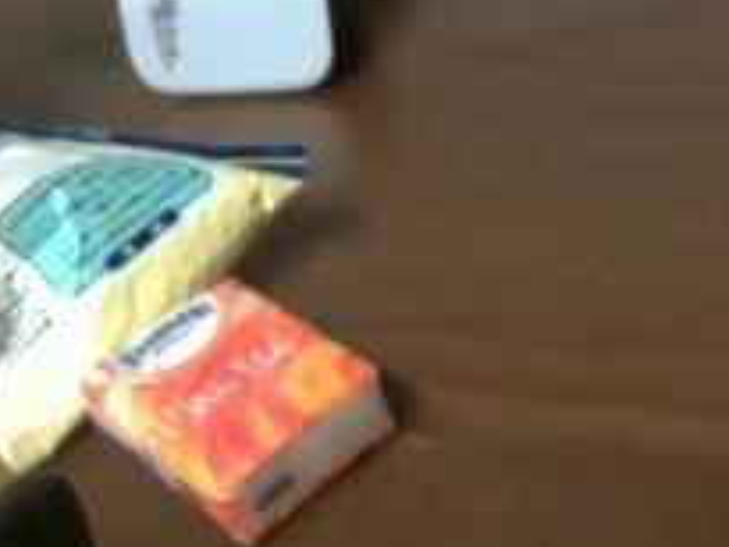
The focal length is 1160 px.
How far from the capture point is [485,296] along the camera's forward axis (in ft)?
1.279

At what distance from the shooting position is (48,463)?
368 mm

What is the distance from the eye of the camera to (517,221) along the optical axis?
421mm

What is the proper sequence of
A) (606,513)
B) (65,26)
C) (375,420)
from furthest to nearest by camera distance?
(65,26) → (375,420) → (606,513)

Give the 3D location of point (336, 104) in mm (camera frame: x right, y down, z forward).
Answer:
(-11, -74, 517)

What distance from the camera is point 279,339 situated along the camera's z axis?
1.126 ft

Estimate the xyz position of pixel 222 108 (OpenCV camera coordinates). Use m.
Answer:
(-0.059, -0.073, 0.529)

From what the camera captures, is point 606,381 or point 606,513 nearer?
point 606,513

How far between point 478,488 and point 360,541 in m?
0.033

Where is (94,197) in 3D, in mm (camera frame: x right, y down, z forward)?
(-79, -24, 383)

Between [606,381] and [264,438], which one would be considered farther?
[606,381]

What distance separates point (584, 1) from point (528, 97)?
0.099 meters

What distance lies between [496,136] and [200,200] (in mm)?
138

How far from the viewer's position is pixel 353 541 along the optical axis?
1.051 feet

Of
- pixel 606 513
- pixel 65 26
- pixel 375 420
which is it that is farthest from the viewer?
pixel 65 26

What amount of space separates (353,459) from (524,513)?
0.172 feet

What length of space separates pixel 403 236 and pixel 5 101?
22.9cm

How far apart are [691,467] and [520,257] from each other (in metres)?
0.114

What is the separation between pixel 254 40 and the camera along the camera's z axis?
0.517m

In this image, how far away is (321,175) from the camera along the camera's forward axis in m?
0.472

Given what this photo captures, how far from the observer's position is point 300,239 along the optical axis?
1.433ft

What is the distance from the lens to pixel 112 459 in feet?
1.193
